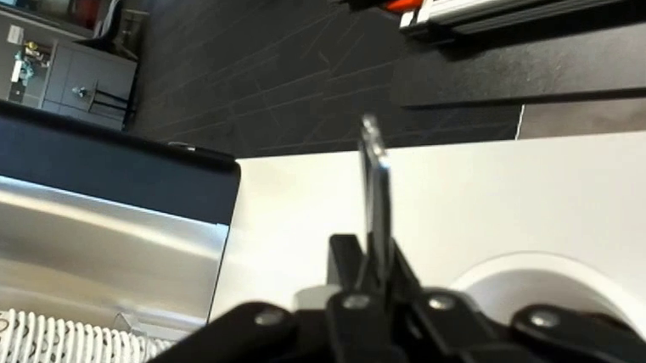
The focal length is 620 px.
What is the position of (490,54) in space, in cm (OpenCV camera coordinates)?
(12.1, -9.3, 48.3)

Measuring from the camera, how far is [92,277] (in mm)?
669

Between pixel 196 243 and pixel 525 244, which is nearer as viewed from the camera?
pixel 525 244

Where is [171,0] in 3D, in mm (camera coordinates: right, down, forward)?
(-1499, -1782, 6056)

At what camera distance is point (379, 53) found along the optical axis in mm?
2387

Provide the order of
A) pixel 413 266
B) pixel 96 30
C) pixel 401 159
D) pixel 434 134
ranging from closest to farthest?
pixel 413 266
pixel 401 159
pixel 434 134
pixel 96 30

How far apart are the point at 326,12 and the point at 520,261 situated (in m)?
2.73

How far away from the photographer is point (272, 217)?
0.65 m

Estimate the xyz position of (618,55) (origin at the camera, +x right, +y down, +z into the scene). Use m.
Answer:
(0.168, -0.072, 0.387)

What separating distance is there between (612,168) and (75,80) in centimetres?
643.1

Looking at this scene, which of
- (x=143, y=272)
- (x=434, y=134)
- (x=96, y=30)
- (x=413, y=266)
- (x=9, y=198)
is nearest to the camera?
(x=413, y=266)

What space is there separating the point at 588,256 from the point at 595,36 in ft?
0.51

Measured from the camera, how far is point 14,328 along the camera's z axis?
0.55 metres

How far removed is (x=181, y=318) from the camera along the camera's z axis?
719 millimetres

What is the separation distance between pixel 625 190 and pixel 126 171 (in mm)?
530

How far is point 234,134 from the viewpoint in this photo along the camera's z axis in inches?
141.53

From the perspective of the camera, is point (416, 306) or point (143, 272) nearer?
point (416, 306)

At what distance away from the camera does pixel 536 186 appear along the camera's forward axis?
359mm

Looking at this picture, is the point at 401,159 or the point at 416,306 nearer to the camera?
the point at 416,306

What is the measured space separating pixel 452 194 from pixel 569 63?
10.8 cm

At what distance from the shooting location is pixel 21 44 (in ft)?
19.51

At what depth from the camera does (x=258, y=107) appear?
11.049 feet

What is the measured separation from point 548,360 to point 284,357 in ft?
0.16
